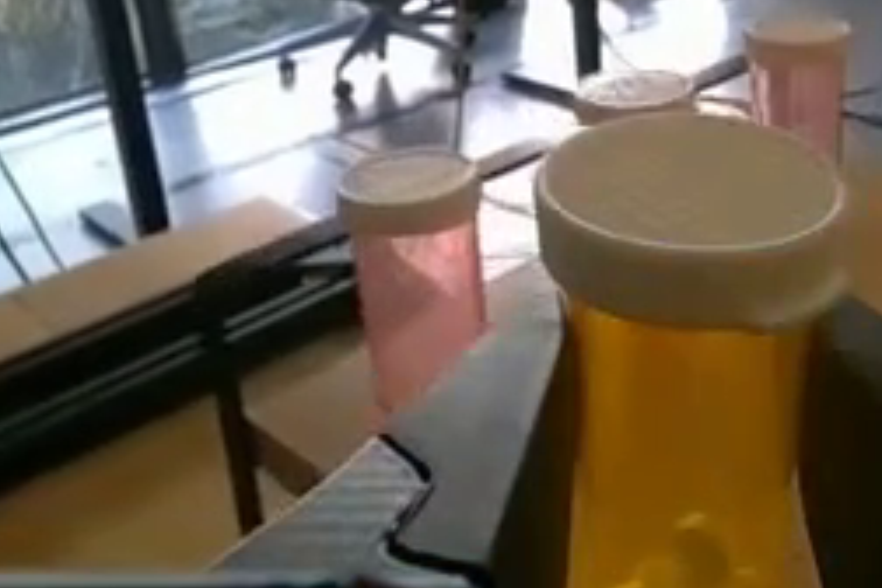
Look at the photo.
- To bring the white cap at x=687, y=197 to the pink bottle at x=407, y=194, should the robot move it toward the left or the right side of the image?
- Left
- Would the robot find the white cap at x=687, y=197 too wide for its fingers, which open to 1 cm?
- Yes
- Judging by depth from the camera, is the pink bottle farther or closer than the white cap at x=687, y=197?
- Farther
